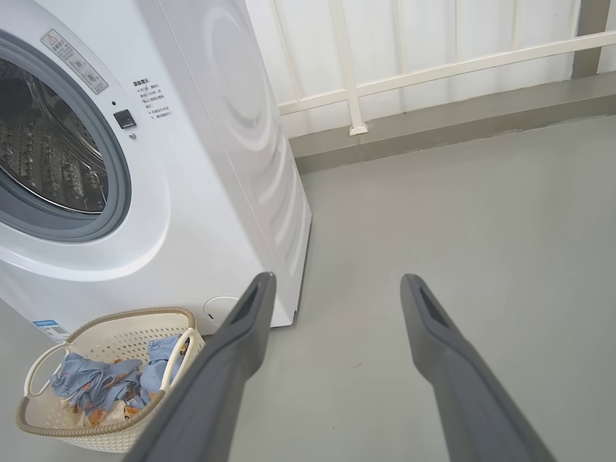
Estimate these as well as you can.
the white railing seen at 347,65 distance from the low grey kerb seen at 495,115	20.5 inches
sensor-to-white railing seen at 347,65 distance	41.9 inches
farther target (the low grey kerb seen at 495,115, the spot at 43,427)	the low grey kerb seen at 495,115
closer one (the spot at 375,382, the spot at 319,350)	the spot at 375,382
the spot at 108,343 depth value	25.6 inches
